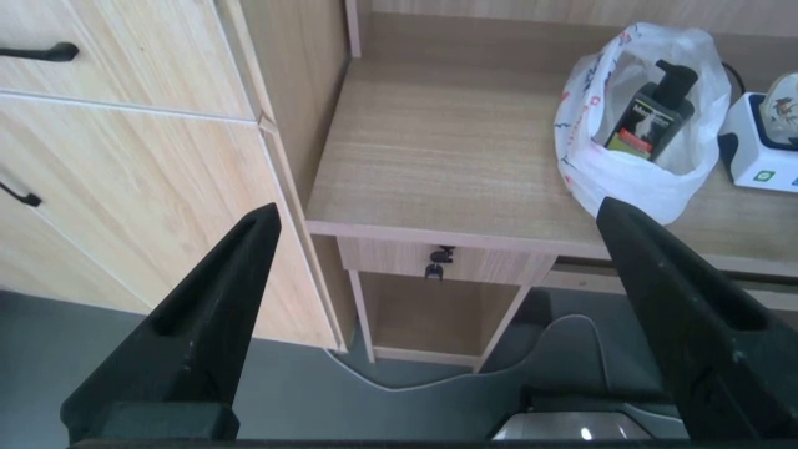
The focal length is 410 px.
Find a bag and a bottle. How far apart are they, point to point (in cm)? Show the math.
Bag: at (602, 173), depth ≈ 42.4 cm
Bottle: at (657, 112), depth ≈ 45.4 cm
Gap in the image plane ≈ 10.6 cm
Depth gap = 45.4 - 42.4 = 3.0 cm
Total distance = √(gap in the image plane² + depth gap²) = √(10.6² + 3.0²) = 11.0 cm
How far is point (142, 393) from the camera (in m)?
0.071
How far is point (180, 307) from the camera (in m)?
0.091
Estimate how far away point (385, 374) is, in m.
1.035
